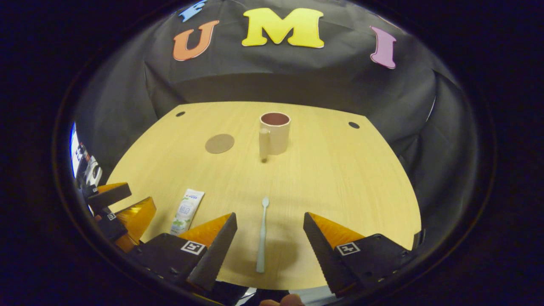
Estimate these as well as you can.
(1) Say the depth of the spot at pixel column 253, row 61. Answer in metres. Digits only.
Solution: 0.434
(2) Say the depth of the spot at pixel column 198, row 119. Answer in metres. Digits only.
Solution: 0.513
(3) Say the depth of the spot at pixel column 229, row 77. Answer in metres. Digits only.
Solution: 0.508
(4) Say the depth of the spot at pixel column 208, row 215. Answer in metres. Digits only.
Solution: 0.246
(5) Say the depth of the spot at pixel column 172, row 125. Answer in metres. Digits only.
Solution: 0.496
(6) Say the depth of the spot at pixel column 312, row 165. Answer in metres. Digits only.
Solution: 0.342
